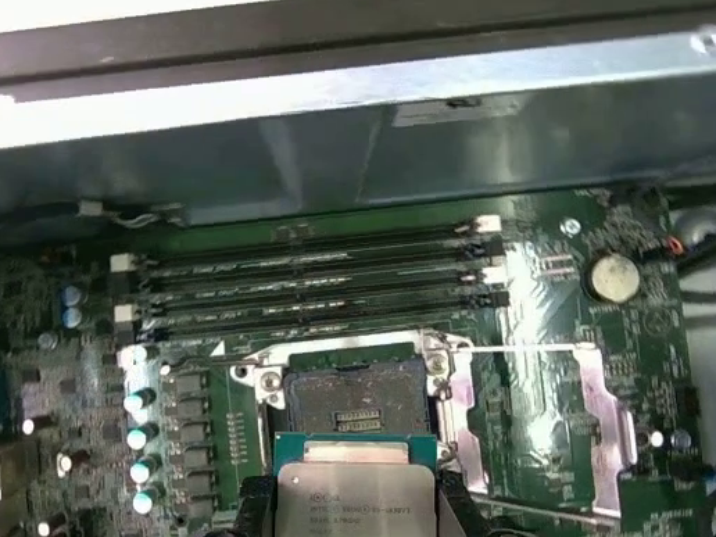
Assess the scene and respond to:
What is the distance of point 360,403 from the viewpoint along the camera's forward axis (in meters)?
0.229

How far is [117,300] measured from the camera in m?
0.214

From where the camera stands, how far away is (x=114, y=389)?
226 mm

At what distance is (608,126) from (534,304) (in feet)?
0.319

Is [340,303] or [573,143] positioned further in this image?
[340,303]

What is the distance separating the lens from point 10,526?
0.207 m

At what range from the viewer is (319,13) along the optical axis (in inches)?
3.40

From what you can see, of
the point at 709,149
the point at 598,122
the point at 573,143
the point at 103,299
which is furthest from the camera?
the point at 103,299

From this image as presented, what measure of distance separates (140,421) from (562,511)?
0.179 metres

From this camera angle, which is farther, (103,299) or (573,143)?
(103,299)

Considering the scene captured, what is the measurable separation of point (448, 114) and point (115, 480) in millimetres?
198

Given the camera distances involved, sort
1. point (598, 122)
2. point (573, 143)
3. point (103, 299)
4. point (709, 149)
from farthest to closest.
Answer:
point (103, 299), point (709, 149), point (573, 143), point (598, 122)

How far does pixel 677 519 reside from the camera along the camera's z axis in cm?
23.6

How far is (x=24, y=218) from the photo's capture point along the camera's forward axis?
0.174m

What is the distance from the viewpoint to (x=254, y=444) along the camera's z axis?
0.746 feet

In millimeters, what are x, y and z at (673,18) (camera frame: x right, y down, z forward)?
(50, -39, 91)

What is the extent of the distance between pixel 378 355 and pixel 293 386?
0.038m

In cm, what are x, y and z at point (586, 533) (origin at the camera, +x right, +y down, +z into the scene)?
(9.6, 11.1, 23.3)

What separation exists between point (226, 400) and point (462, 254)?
4.58 inches

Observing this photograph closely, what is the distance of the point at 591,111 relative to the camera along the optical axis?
0.142 metres

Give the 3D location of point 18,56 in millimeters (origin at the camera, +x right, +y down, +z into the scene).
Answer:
(-54, -34, 84)

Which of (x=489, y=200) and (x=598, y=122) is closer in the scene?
(x=598, y=122)

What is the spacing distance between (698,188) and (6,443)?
319 mm
